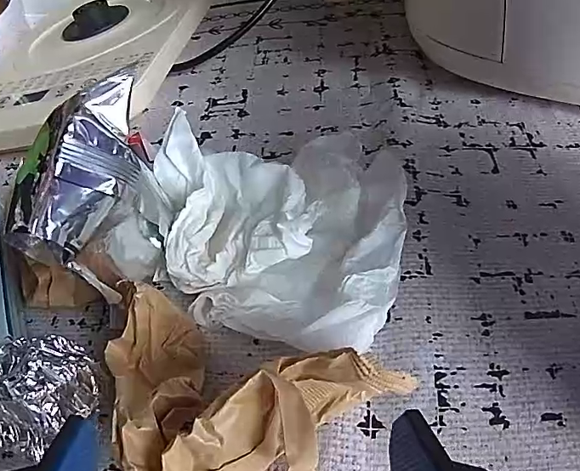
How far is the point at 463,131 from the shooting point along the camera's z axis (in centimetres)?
25.8

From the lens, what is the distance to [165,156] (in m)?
0.210

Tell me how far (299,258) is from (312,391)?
5.4cm

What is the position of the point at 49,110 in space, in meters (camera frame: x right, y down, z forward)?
(-0.141, -0.077, 0.283)

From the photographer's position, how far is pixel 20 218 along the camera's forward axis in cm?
13.0

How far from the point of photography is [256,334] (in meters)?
0.179

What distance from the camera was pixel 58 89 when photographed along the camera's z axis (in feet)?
0.991

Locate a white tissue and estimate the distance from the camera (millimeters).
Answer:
[284, 243], 183 millimeters

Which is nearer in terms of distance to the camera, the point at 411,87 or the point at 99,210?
the point at 99,210

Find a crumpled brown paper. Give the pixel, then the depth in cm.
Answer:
(224, 413), 13.2 cm

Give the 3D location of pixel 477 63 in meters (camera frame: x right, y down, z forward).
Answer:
(0.102, -0.094, 0.261)

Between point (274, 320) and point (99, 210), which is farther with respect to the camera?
point (274, 320)

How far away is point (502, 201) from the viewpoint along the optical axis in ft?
0.722

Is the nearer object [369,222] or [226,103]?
[369,222]

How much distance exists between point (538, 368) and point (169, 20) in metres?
0.321

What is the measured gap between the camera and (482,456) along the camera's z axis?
14.5cm

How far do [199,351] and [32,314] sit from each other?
8.9cm

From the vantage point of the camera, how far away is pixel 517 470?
140mm

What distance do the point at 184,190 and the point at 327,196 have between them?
5.7 cm

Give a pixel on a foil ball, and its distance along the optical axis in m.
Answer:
(37,392), 0.145 m
